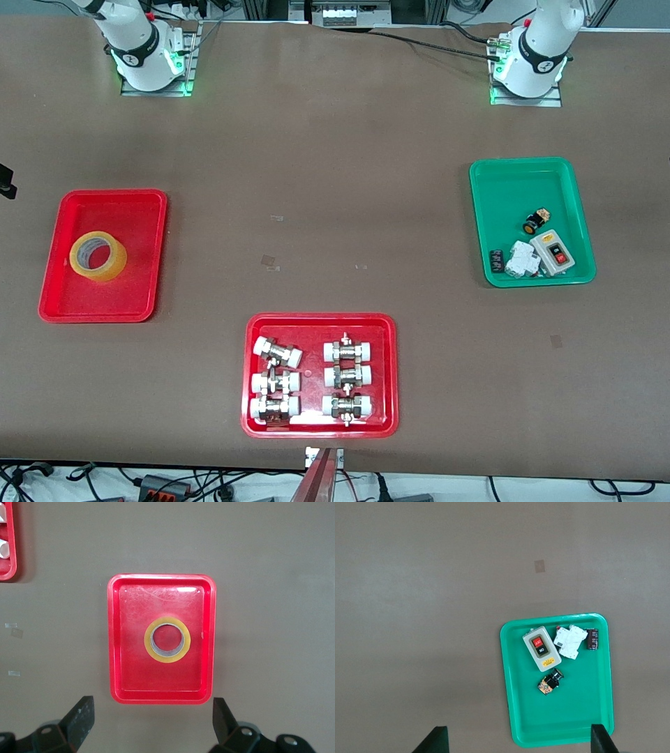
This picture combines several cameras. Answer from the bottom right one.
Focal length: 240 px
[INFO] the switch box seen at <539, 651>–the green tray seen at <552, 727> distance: 0.225 metres
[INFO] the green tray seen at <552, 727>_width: 0.266 metres
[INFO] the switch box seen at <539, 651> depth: 0.568 metres
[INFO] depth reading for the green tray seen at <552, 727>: 0.643 metres
